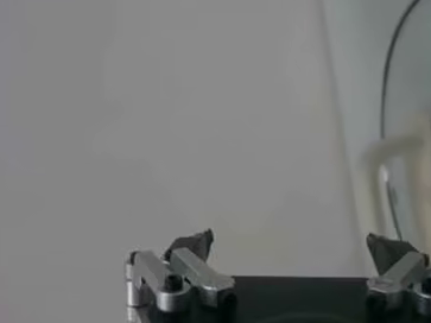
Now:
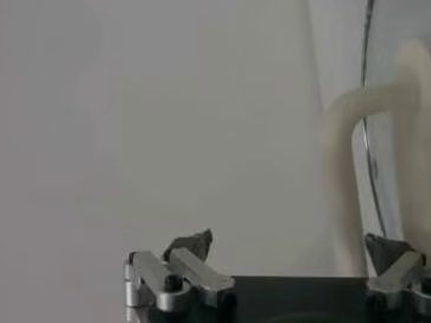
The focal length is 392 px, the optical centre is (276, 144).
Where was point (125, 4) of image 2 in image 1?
[180, 60]
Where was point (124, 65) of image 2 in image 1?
[178, 110]
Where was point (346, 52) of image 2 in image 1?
[366, 99]
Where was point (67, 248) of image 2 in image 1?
[125, 268]
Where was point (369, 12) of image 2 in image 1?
[386, 74]
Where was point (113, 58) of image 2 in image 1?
[169, 104]
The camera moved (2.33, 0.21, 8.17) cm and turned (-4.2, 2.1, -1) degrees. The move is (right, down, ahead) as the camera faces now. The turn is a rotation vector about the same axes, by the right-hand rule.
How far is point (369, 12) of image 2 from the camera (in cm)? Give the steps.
In image 1: (386, 74)
Lens distortion: small
With the camera's turn undone = (386, 74) rotated by (4.2, -2.1, 1) degrees = (374, 47)
Disparity in y = 47 - 12 = 35 px
Pixels from centre = 47 - 144 = -97 px
Depth = (focal length · move down - pixels from centre · move ahead) / disparity = (392 · 0.21 - (-97) · 8.17) / 35 = (82.32 - (-792.49)) / 35 = 874.81 / 35 = 25.0 cm
